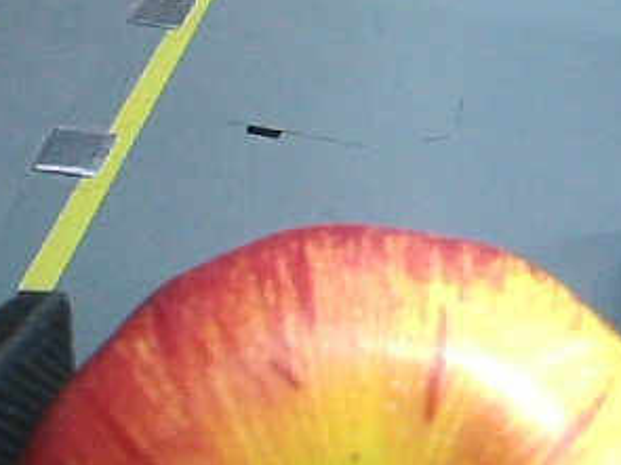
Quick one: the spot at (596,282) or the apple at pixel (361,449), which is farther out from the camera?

The spot at (596,282)

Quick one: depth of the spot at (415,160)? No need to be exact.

1.8m

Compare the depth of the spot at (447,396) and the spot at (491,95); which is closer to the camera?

The spot at (447,396)

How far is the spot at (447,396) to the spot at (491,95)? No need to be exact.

1.9m

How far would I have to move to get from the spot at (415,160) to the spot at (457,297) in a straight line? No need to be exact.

1.8m

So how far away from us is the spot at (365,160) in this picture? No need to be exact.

1.9m

